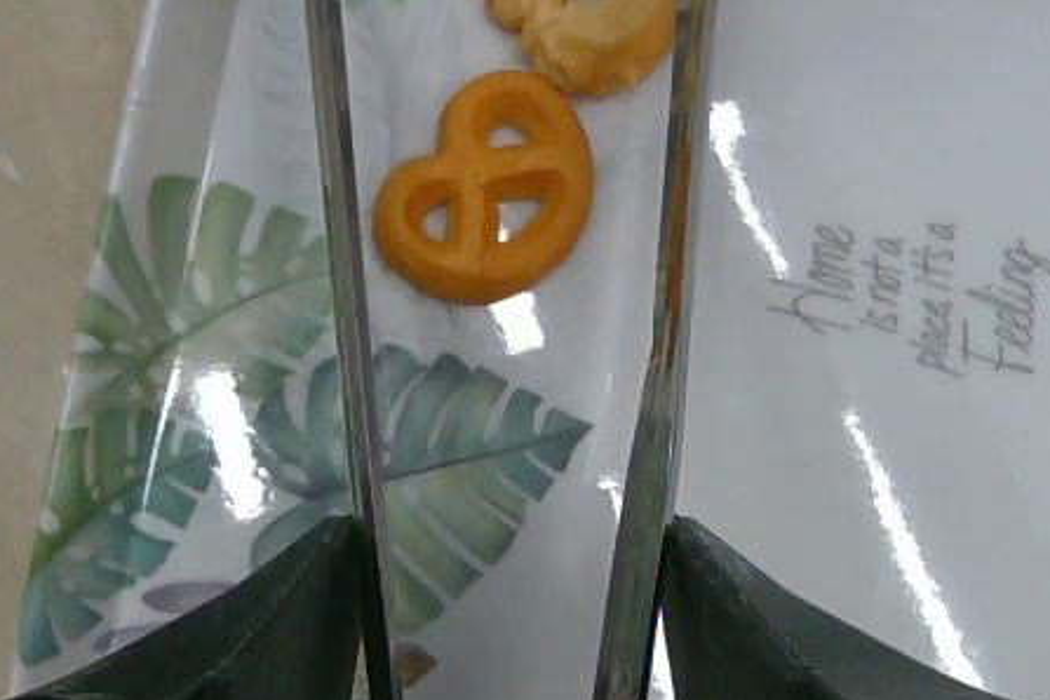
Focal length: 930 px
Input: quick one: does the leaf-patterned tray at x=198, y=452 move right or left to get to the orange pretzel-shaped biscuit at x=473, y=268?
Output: right
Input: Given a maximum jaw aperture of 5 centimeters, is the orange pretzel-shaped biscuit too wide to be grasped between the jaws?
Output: no
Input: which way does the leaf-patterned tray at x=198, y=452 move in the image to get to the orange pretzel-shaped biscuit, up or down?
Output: up
